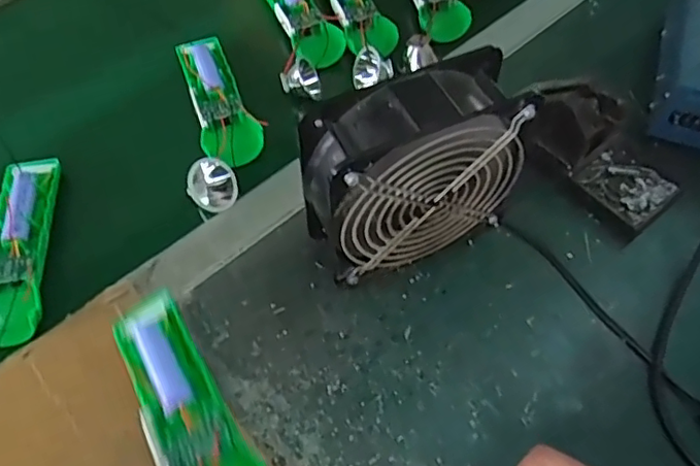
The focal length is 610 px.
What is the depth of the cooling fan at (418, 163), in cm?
42.2
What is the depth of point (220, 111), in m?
0.527
